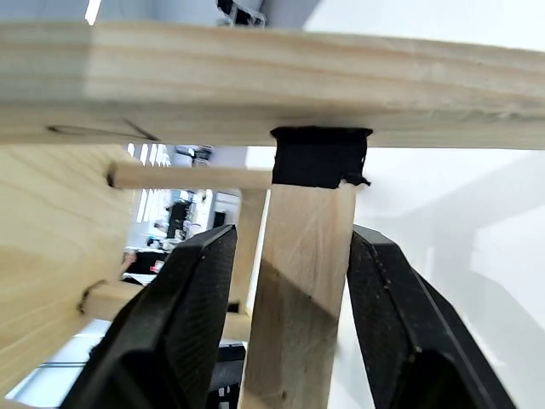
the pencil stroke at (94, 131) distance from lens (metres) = 0.077
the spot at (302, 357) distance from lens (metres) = 0.085
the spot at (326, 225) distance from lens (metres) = 0.081
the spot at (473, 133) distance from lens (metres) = 0.073
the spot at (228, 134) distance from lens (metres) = 0.079
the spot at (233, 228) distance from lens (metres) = 0.105
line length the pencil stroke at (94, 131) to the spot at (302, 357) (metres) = 0.095
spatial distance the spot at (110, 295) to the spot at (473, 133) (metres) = 0.230
